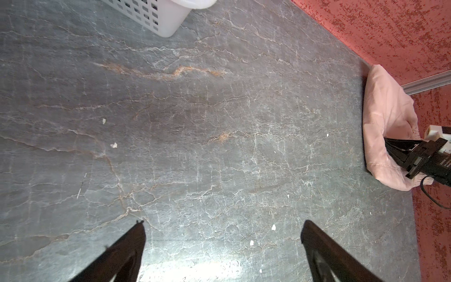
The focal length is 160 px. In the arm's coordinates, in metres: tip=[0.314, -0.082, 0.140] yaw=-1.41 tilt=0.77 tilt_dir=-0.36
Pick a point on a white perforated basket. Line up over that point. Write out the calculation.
White perforated basket: pixel (160, 15)
Where the gripper would land: (178, 198)
Error right in the image ~ -0.039 m
Error up in the image ~ 0.194 m
Image right, in the arm's axes = (cos(yaw), sin(yaw)) = (cos(-1.41), sin(-1.41)) = (0.160, -0.987)
Image up, in the arm's axes = (-sin(yaw), cos(yaw)) = (0.987, 0.160)
Move = error right * image right + error up * image up = -0.039 * (0.160, -0.987) + 0.194 * (0.987, 0.160) = (0.185, 0.070) m
Target = tip + move = (0.314, -0.082) + (0.185, 0.070) = (0.499, -0.012) m
Length of the move = sqrt(0.185**2 + 0.070**2) = 0.198 m
Lined up before the move (within 0.02 m)? 0.198 >= 0.02, so no
